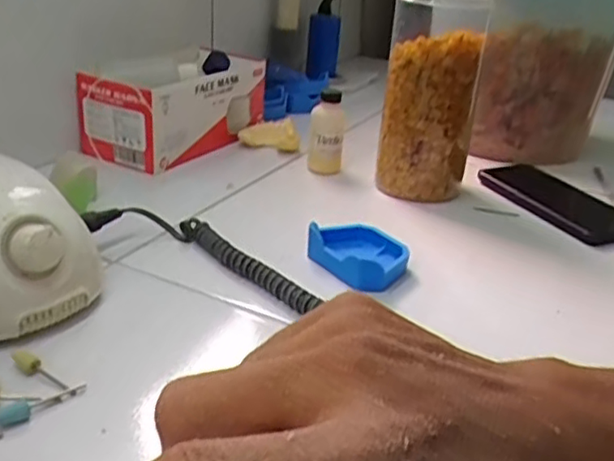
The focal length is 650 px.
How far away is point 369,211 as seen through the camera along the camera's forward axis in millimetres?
647

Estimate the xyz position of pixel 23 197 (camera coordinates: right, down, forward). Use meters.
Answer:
(-0.180, -0.021, 0.412)

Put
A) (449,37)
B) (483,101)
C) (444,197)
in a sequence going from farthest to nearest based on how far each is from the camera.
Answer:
1. (483,101)
2. (444,197)
3. (449,37)

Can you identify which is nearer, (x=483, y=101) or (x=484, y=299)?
(x=484, y=299)

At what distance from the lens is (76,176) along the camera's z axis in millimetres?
567

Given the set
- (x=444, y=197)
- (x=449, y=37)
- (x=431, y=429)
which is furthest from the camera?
(x=444, y=197)

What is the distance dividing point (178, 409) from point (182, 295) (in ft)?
0.921

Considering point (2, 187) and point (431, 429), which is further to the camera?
point (2, 187)

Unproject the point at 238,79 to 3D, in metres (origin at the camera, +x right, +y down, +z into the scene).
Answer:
(-0.076, -0.169, 0.722)

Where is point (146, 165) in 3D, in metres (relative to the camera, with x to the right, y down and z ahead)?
(-0.161, -0.065, 0.649)

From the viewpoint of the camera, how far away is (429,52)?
585 millimetres

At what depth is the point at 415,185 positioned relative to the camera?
62.8 centimetres

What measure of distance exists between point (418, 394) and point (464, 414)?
0.016 m

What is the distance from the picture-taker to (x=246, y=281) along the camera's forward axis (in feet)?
1.548

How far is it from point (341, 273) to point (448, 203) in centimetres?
20.0

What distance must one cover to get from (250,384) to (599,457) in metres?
0.119

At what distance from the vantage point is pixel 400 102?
60.5 cm

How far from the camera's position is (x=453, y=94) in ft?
1.979

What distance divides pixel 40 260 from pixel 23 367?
6.3 cm

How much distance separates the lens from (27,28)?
915 millimetres

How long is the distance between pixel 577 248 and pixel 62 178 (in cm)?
46.0

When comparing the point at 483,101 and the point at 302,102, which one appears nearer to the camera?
the point at 483,101

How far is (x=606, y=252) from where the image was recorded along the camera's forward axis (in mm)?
574
